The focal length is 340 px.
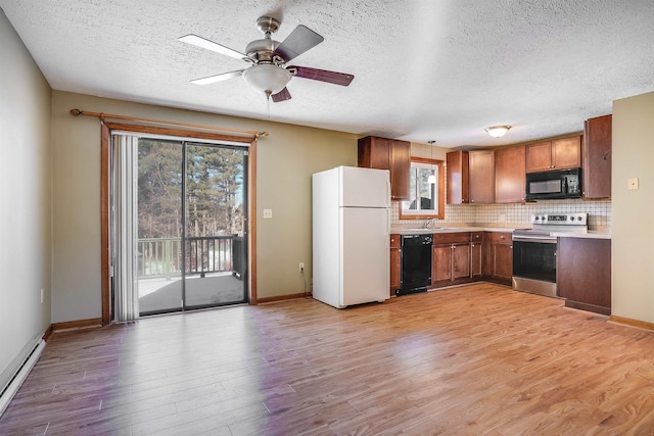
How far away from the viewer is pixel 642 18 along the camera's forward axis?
2070 mm

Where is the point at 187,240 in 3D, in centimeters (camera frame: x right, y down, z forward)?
(-186, 30, 452)

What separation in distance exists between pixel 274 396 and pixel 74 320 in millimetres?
2535

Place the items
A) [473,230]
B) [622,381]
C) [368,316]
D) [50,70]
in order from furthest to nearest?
1. [473,230]
2. [368,316]
3. [50,70]
4. [622,381]

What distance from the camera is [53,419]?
1.89 m

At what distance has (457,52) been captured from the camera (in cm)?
252

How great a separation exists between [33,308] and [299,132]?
3.39 m

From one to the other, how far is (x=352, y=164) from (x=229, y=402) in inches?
149

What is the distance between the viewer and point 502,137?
17.3 feet

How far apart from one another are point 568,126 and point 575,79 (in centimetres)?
192

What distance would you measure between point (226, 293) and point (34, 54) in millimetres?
3270

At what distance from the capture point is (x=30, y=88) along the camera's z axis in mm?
2635

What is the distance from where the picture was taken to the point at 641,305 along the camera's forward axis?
134 inches

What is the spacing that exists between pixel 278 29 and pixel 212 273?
4079mm

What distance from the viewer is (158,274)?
5.12 meters

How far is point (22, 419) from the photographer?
189cm

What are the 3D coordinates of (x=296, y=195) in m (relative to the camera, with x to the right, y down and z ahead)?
(-0.41, -0.31, 4.66)

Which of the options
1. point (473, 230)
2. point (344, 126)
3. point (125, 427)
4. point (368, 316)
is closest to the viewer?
point (125, 427)

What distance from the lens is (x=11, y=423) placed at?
6.08 feet

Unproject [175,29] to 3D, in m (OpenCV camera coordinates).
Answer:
(-1.01, -1.25, 2.26)

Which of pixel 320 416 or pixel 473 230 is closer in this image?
pixel 320 416

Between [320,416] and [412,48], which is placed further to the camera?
[412,48]
